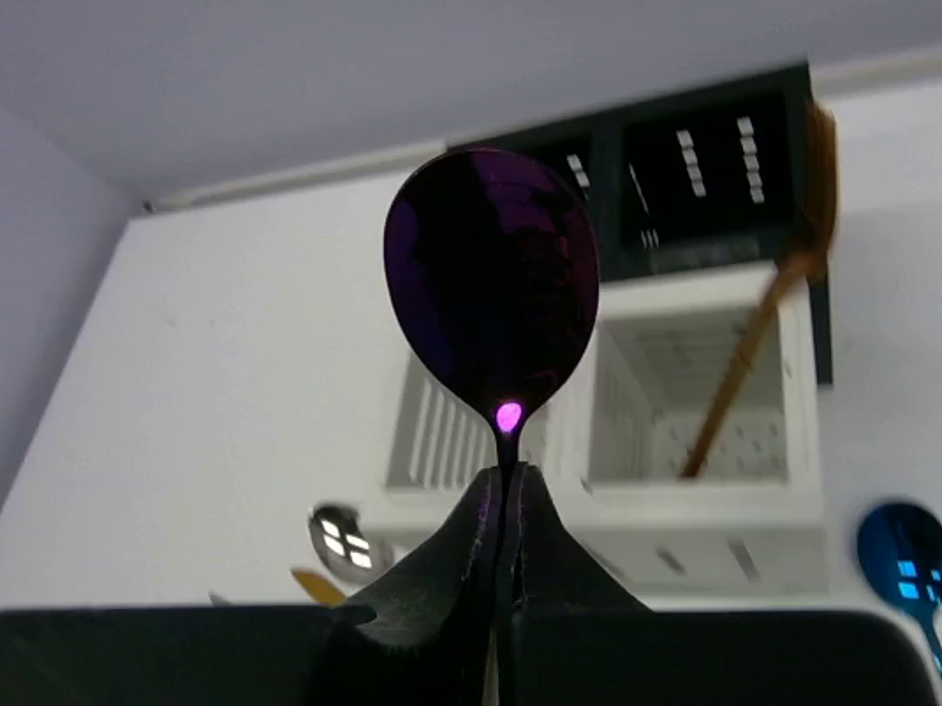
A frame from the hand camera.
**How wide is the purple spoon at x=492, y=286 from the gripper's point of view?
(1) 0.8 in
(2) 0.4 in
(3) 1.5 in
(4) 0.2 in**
3

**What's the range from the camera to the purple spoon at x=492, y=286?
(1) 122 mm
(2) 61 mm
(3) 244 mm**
1

